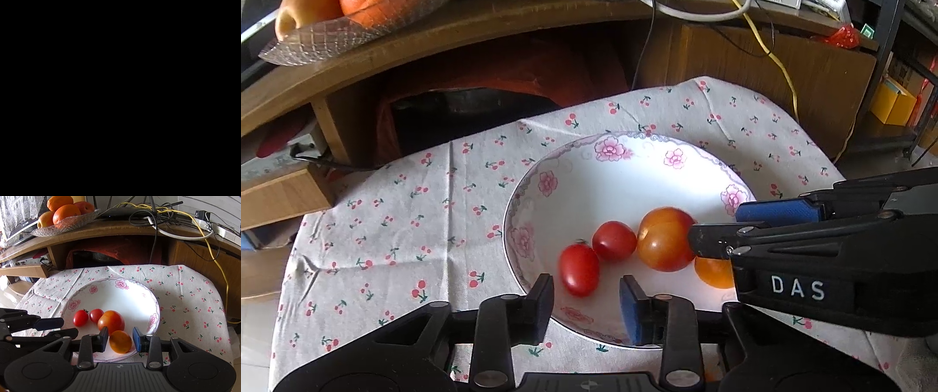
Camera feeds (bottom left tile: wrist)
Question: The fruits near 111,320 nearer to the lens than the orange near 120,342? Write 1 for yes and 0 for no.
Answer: 0

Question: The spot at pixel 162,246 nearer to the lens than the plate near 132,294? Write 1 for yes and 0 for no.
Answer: 0

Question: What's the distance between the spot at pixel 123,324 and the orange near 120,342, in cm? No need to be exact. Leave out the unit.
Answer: 3

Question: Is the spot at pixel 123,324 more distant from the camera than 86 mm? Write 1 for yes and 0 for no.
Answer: 1

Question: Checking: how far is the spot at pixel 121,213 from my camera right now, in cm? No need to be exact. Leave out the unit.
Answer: 33

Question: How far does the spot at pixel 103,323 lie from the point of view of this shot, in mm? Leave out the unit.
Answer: 180

